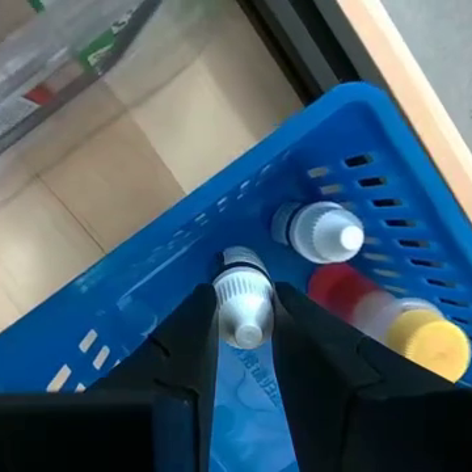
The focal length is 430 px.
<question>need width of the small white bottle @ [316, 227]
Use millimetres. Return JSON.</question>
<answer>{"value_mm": 17}</answer>
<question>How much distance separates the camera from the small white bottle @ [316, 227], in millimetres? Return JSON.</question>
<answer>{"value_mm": 117}</answer>
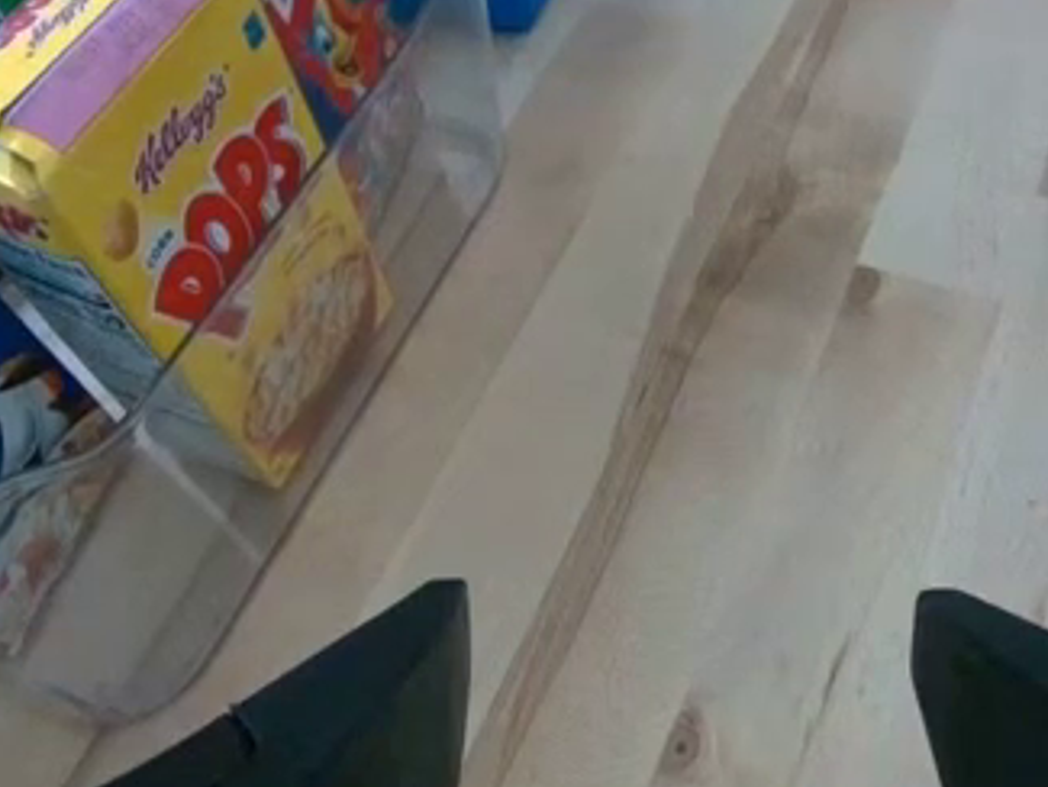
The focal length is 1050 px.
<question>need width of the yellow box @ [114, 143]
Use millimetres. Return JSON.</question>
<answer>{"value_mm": 78}</answer>
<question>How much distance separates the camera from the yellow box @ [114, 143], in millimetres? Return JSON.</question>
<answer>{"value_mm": 207}</answer>
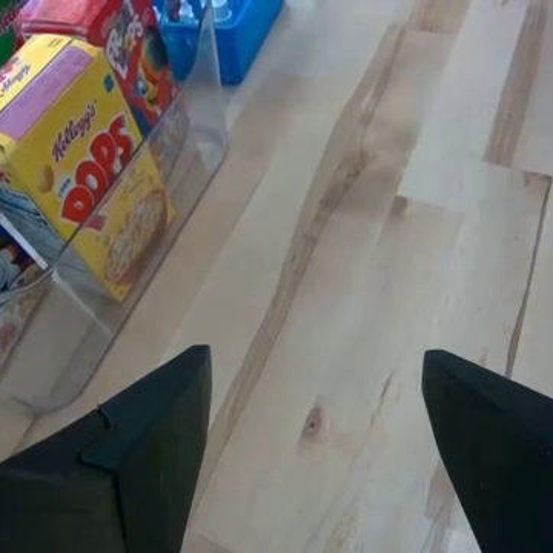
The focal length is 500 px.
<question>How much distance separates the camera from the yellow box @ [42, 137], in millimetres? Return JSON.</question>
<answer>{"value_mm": 207}</answer>
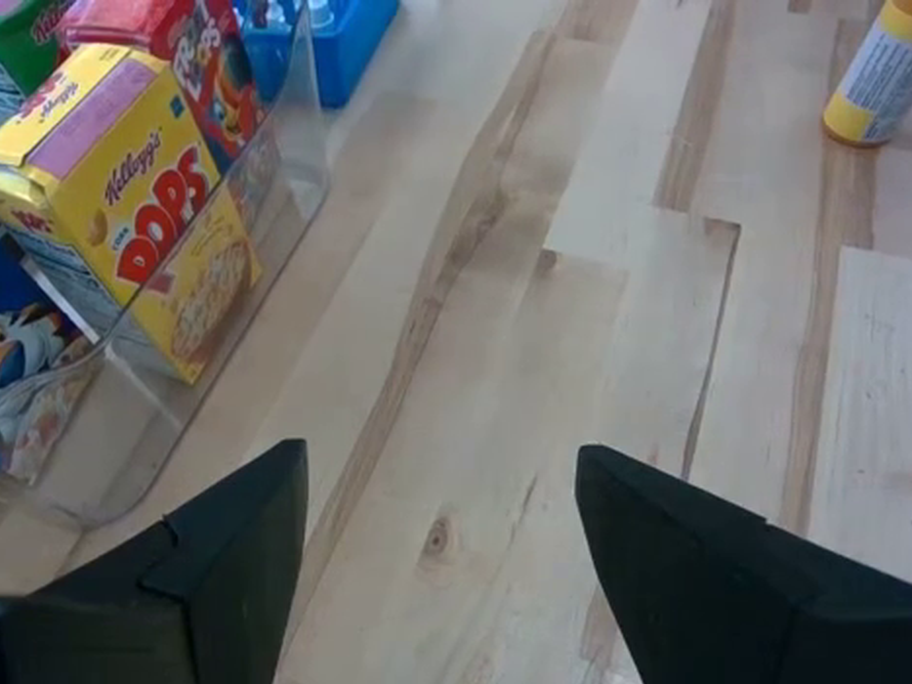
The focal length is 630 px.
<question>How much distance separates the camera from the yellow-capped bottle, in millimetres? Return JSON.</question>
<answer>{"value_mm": 309}</answer>
